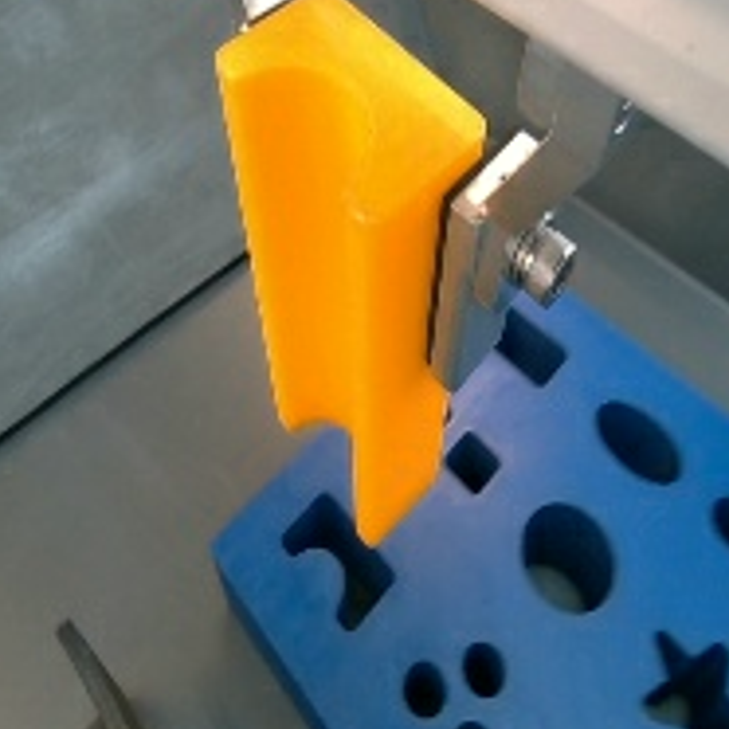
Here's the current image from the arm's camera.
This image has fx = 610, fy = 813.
**Now find how far pixel (241, 672) is from pixel (264, 56).
1. 11.9 cm 2. 5.6 cm 3. 25.2 cm**
3. 25.2 cm

**is pixel (425, 166) closer than 5.6 cm to the camera
1. No 2. Yes**
1. No

**is the camera less than 70 cm away from pixel (76, 413)
1. No 2. Yes**
2. Yes

**Give me the direct distance from pixel (76, 413) to pixel (425, 166).
1. 66.7 cm 2. 126.3 cm 3. 35.2 cm**
3. 35.2 cm

**i need the depth for pixel (562, 444)
1. 3.7 cm 2. 15.4 cm 3. 7.5 cm 4. 31.5 cm**
4. 31.5 cm

**What is the depth value of pixel (5, 460)?
1. 37.7 cm 2. 129.4 cm 3. 69.8 cm 4. 239.8 cm**
1. 37.7 cm

